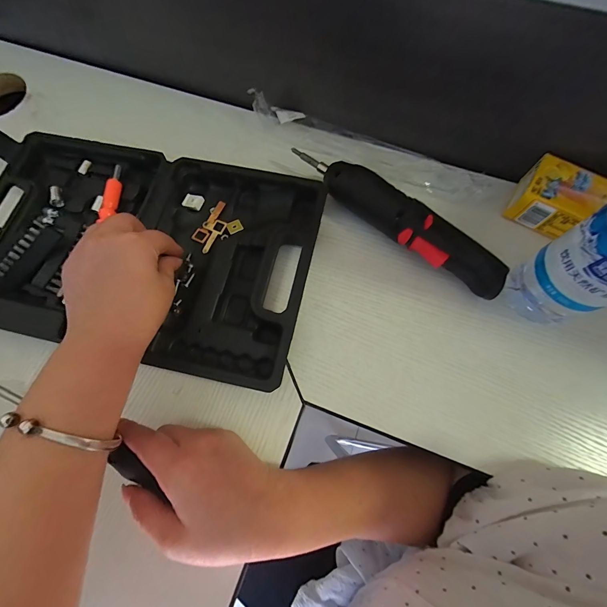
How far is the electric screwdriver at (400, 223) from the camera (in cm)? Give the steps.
Edge pixels: (292, 148), (503, 288)
True size across the line of sight: about 25.2 cm
Size in pixels = sqrt((503 - 292)^2 + (288 - 148)^2) = 253 px
Focal length: about 300 px
Depth = focal length * true size / size in pixels = 300 * 25.2 / 253 = 29.9 cm
